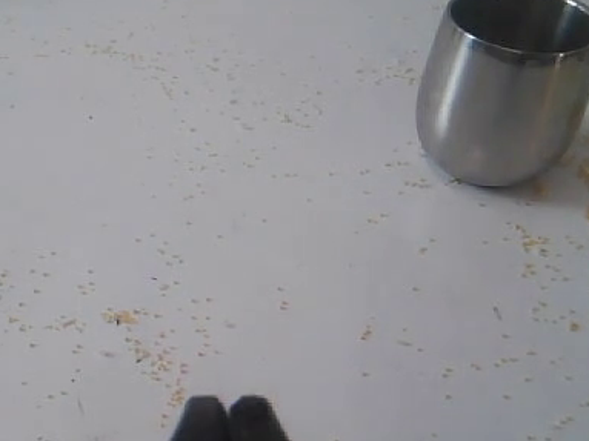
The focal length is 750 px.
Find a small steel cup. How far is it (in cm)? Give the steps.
Position in the image: (508, 85)
Endpoints: (427, 62), (585, 109)
Size in the image = √((585 - 427)² + (109 - 62)²) = 165 px
Real size ≈ 7.2 cm
Depth = focal length · real size / size in the image = 750 · 7.2 / 165 = 32.7 cm
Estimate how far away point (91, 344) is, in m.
0.291
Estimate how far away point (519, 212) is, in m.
0.353
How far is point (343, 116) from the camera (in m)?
0.418
